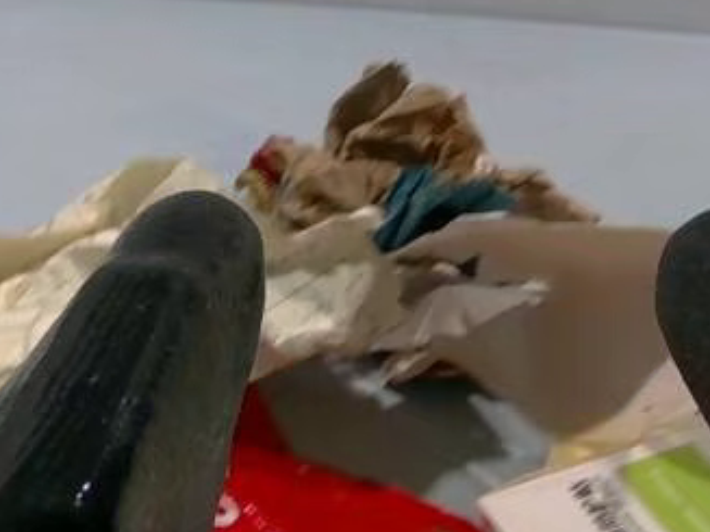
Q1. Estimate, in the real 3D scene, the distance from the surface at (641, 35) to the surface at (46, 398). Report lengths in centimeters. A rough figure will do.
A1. Looks like 83cm.

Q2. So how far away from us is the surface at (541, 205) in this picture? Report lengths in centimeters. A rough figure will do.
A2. About 27cm.

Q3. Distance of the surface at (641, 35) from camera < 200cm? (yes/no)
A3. yes

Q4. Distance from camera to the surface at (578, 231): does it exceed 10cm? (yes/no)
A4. yes

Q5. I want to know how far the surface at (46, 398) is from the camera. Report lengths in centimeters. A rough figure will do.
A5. Estimated at 6cm.

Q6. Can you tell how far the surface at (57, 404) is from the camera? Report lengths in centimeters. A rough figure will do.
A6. The surface at (57, 404) sits about 6cm away.

